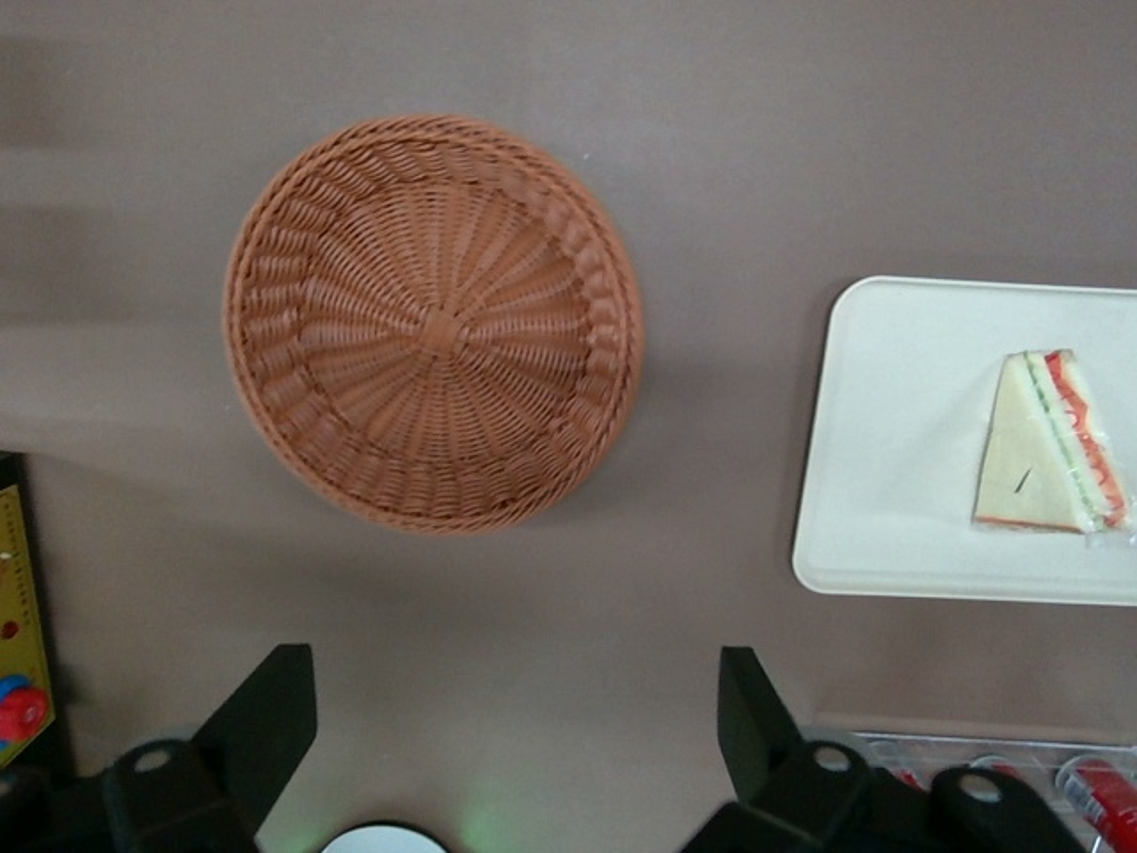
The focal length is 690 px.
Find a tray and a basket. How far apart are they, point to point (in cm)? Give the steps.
Tray: at (898, 429), depth ≈ 55.3 cm
Basket: at (436, 318), depth ≈ 51.9 cm
Offset in the image plane ≈ 37.4 cm
Depth offset = 55.3 − 51.9 = 3.4 cm
Total distance = √(offset in the image plane² + depth offset²) = √(37.4² + 3.4²) = 37.6 cm
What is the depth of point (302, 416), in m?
0.523
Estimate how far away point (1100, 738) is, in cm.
64.2
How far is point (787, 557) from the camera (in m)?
0.590
